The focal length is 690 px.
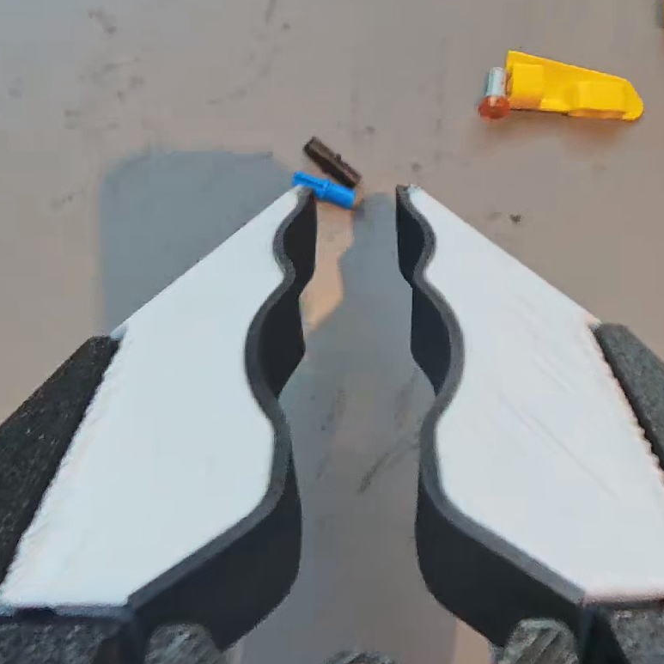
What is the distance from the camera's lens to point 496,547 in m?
0.069

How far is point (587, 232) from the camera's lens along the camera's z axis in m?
0.180

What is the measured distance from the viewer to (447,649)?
0.183 metres

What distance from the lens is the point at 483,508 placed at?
73 mm

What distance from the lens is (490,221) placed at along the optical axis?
0.583 feet
